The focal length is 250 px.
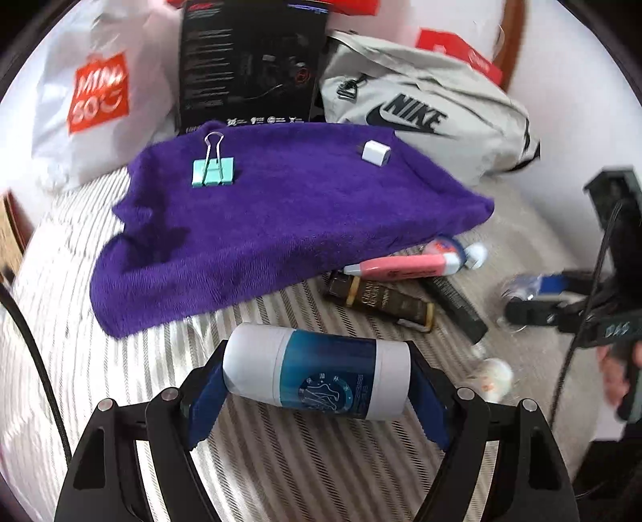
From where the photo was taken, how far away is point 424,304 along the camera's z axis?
0.16 meters

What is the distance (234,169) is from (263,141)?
0.06m

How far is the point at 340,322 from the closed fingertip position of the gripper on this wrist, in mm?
27

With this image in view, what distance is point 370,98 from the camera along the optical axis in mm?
303

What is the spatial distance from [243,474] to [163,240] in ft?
0.53

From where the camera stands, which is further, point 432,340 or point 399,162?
point 399,162

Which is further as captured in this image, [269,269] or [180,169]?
[180,169]

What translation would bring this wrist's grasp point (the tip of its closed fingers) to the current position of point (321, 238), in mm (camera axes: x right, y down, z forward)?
(3, -58, 13)

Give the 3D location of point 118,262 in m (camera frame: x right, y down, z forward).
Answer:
(-0.112, -0.009, 0.105)

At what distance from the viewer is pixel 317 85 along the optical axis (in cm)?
32.1

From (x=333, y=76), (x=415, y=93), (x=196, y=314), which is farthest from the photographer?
(x=333, y=76)

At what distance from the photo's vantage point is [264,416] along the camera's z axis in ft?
0.36

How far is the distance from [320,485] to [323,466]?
0.01 metres

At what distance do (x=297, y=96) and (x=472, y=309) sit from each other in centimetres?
37.3

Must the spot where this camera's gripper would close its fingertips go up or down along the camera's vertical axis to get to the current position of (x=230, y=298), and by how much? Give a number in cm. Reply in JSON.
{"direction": "up", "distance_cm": 2.3}

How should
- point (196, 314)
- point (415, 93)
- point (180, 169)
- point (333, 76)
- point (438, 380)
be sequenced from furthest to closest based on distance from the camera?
point (333, 76)
point (415, 93)
point (180, 169)
point (196, 314)
point (438, 380)

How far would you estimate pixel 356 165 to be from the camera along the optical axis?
0.920 feet

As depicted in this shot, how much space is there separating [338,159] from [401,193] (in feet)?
0.30

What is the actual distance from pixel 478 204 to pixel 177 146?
333 mm

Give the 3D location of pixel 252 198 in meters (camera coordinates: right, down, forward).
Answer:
(-0.058, -0.072, 0.208)

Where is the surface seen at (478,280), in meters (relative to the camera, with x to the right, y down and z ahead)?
(0.151, 0.002, 0.197)

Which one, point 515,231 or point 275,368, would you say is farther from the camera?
point 515,231

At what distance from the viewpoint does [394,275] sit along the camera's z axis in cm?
16.8

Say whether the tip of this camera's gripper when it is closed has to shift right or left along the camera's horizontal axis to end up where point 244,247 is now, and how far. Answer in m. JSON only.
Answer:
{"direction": "left", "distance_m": 0.038}

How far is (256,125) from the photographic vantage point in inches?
9.82

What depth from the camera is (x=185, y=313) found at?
130mm

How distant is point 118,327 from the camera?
0.363ft
